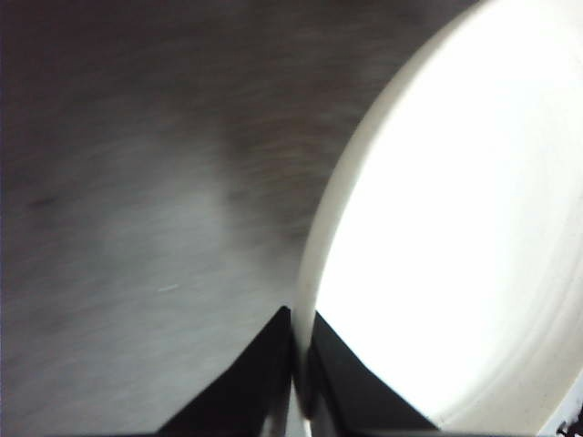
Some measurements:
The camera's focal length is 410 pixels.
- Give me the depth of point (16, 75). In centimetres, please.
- 12.8 centimetres.
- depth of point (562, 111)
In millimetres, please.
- 162 millimetres.
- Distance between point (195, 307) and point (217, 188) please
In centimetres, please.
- 5.6 centimetres.
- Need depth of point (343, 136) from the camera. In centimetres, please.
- 19.7 centimetres.
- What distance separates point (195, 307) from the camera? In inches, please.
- 7.4 inches.
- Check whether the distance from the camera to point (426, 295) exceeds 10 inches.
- Nope.
